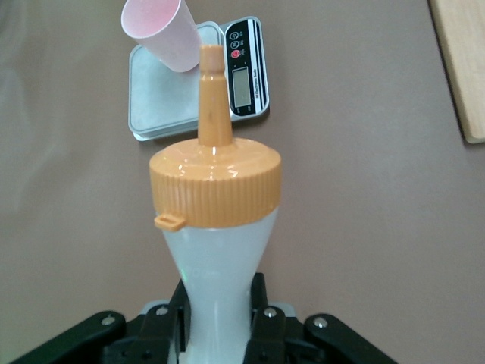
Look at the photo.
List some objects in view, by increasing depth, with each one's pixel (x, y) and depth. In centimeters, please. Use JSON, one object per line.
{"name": "pink plastic cup", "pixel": [167, 29], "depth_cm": 30.9}
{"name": "wooden board", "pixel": [460, 24], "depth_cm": 31.5}
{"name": "digital kitchen scale", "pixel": [163, 101], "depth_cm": 39.7}

